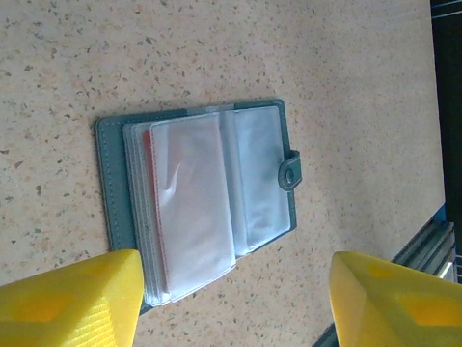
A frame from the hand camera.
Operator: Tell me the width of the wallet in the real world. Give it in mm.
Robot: My estimate is 101 mm.
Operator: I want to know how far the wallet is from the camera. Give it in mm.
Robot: The wallet sits about 210 mm away.
